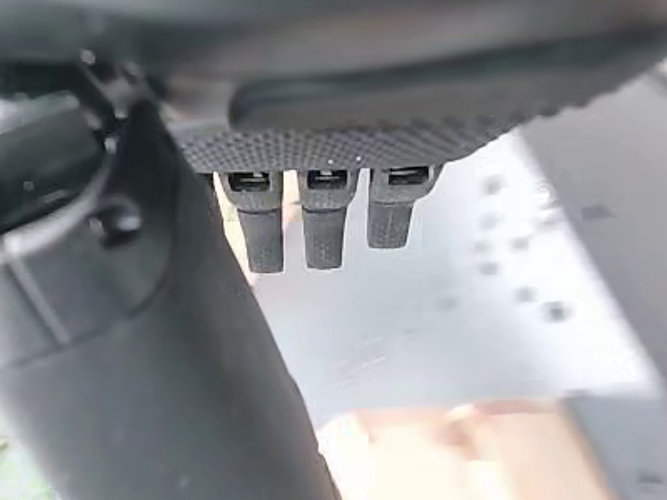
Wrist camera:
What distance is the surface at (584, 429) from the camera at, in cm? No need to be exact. Approx. 27 centimetres.
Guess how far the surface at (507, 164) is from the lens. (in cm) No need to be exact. Approx. 36 centimetres.
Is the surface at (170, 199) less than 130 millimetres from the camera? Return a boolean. True
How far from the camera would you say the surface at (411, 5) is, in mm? Approx. 50 millimetres.
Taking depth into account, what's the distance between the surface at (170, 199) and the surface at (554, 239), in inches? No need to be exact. Approx. 12 inches.
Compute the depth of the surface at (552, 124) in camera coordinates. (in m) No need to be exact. Approx. 0.41 metres.
